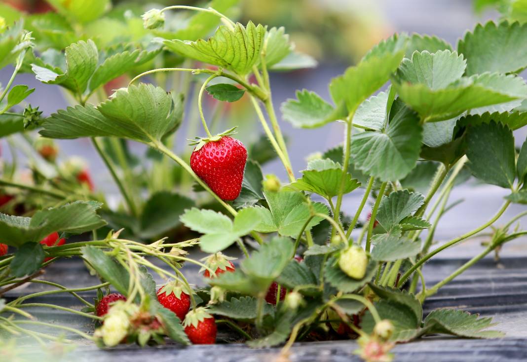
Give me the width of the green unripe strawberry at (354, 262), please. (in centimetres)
About 1.6 cm
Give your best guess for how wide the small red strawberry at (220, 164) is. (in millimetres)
About 31 mm
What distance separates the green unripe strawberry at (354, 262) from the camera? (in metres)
About 0.402 m
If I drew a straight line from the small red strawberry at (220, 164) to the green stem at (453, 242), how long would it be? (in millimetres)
About 135 mm
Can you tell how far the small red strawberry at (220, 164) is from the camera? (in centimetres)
About 46.2 cm
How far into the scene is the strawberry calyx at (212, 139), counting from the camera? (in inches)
About 18.4 in
